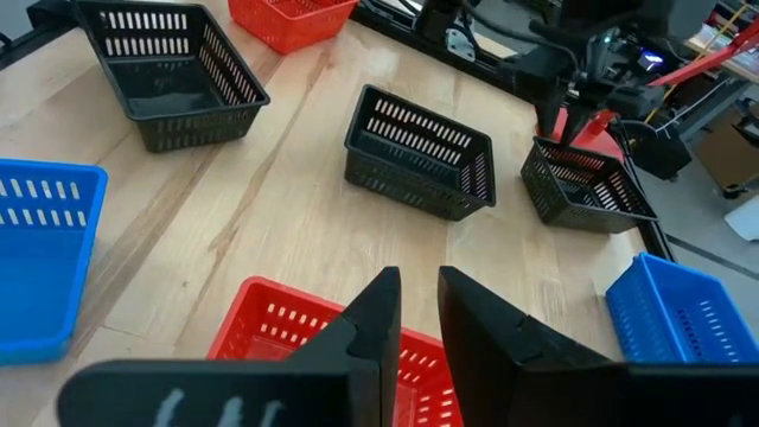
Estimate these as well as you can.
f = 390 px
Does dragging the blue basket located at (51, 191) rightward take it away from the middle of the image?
No.
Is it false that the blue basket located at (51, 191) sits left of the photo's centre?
No.
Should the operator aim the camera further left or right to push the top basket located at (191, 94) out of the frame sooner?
Right.
